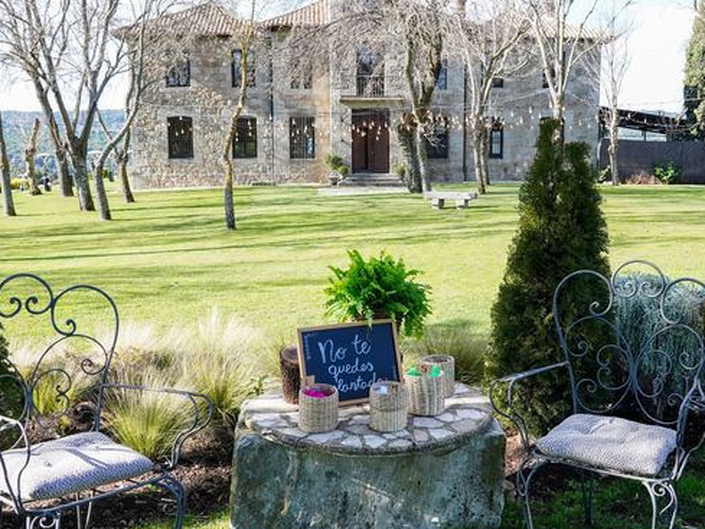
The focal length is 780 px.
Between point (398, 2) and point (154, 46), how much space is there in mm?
7666

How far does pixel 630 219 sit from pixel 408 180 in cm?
1023

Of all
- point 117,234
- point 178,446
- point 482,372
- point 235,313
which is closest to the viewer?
point 178,446

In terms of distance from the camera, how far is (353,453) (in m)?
3.27

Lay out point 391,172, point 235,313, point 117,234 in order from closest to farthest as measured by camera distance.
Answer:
point 235,313 → point 117,234 → point 391,172

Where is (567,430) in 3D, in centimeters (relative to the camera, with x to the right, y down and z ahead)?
(94, 73, 341)

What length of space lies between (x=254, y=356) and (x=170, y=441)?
3.53ft

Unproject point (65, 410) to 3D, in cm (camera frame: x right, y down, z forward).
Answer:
(-171, 87, 474)

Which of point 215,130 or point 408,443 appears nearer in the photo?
point 408,443

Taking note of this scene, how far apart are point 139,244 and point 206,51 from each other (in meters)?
17.9

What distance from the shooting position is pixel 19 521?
154 inches

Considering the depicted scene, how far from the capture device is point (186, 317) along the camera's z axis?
830 centimetres

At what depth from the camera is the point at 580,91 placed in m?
33.1

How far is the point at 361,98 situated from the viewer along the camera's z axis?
30.2 meters

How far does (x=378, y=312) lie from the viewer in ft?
12.2

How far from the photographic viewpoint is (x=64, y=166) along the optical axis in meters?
28.6

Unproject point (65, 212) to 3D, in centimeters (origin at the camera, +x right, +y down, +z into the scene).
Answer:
(-809, -146, 2237)

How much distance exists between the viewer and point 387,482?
3.46 meters

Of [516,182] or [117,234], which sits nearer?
[117,234]

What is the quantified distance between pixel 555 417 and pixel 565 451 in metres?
1.30

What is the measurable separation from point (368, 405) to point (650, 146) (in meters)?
33.4

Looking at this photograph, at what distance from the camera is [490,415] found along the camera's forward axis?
3.66 metres

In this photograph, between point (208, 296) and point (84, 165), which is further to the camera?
point (84, 165)
